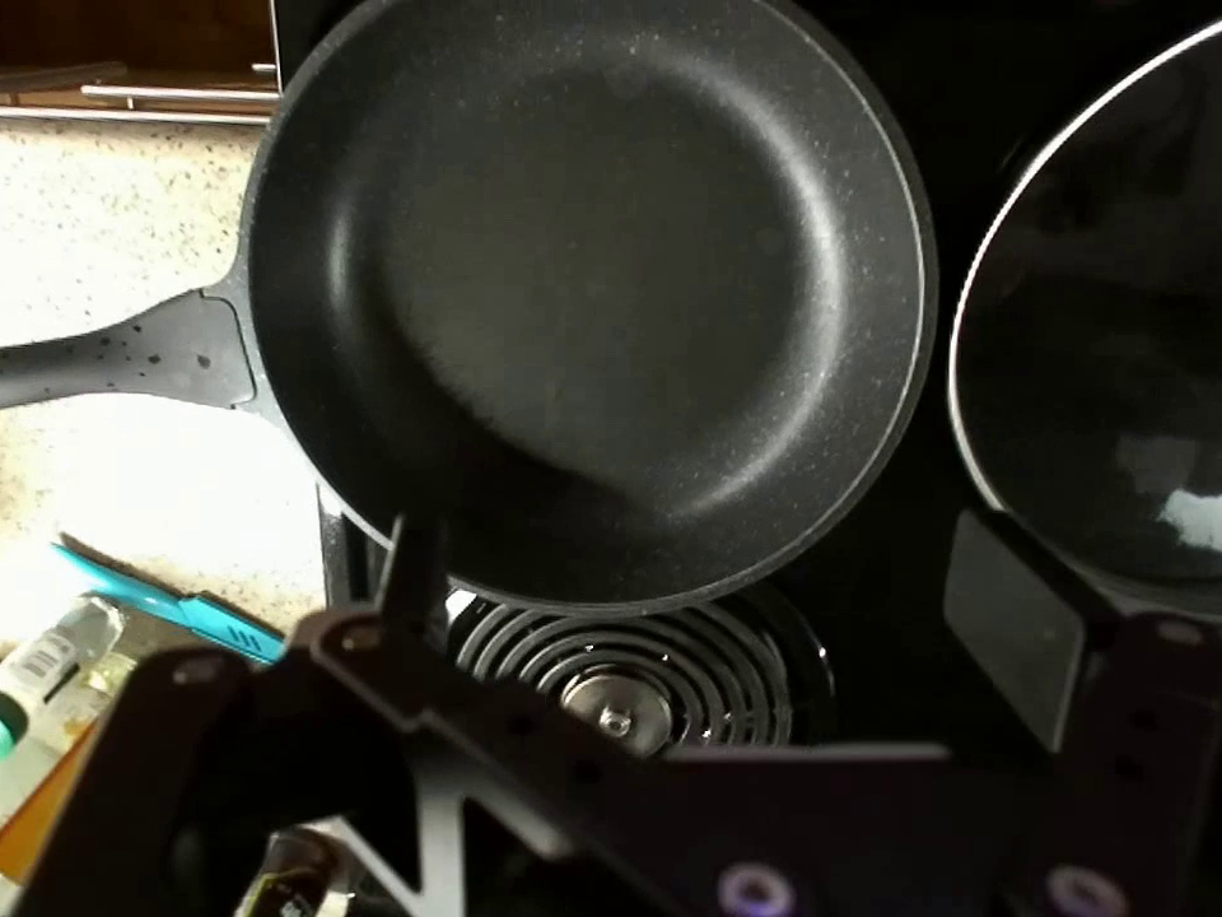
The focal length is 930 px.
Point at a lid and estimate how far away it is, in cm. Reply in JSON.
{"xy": [1143, 364], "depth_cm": 39.6}
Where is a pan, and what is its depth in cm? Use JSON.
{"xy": [567, 316], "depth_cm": 41.8}
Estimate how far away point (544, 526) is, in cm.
44.6
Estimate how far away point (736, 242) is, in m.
0.390
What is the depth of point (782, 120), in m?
0.360
